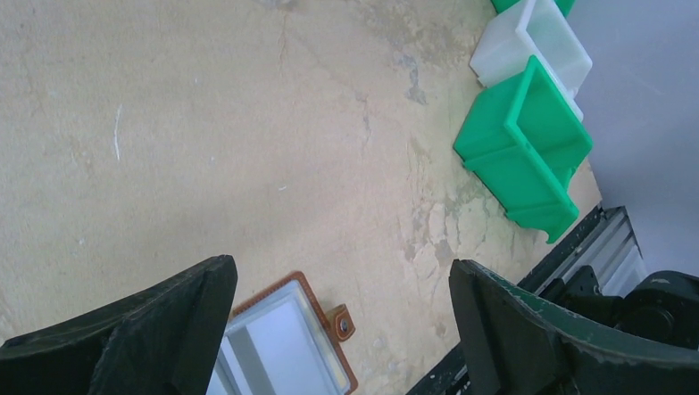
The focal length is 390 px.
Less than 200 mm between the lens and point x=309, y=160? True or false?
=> false
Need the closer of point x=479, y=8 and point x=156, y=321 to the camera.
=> point x=156, y=321
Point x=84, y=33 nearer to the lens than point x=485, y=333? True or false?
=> false
